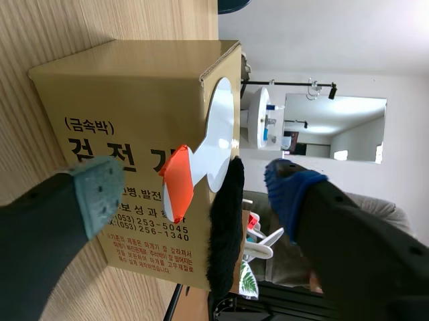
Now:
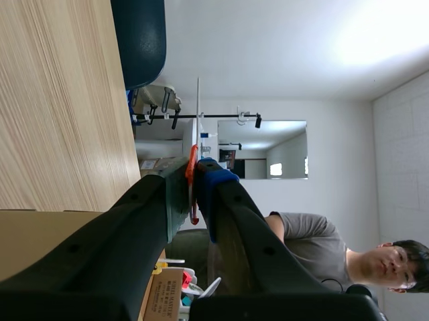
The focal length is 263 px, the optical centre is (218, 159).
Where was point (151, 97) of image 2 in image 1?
hidden
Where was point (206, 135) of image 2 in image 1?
[273, 107]
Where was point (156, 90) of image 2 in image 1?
hidden
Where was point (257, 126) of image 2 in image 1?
[331, 98]
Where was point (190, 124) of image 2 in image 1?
[257, 95]
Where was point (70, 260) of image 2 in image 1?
on the gripper
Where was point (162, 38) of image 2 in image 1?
out of view
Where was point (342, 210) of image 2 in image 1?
[417, 203]
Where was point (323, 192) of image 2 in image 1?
[396, 180]
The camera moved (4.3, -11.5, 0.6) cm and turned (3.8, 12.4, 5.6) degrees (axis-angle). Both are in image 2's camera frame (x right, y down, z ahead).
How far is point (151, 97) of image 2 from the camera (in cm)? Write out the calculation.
In image 1: hidden, so can't triangulate
Depth ≈ 231.6 cm
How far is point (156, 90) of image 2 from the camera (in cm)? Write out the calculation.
In image 1: hidden, so can't triangulate
Depth ≈ 215.4 cm
